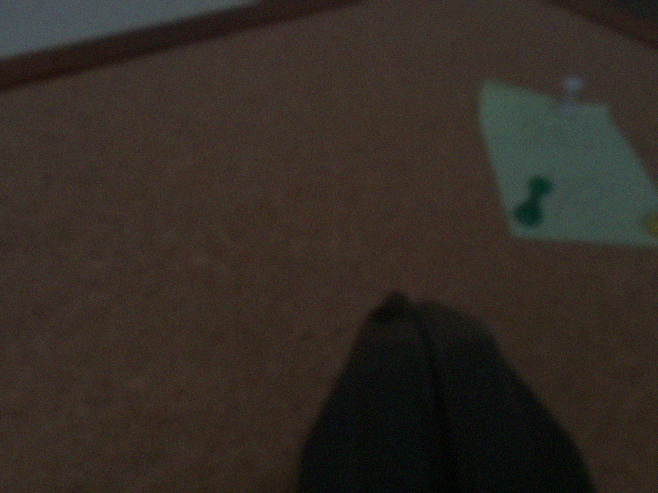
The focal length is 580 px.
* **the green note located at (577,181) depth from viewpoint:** 177 millimeters
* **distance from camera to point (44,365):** 123 millimeters
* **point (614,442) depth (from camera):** 113 millimeters
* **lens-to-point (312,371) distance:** 124 millimeters
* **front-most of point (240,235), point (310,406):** Point (310,406)
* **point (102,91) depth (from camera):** 203 millimeters
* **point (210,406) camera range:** 117 millimeters
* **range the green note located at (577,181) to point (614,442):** 91 millimeters
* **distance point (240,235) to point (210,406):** 51 millimeters
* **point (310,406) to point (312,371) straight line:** 9 millimeters
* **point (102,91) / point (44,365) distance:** 114 millimeters
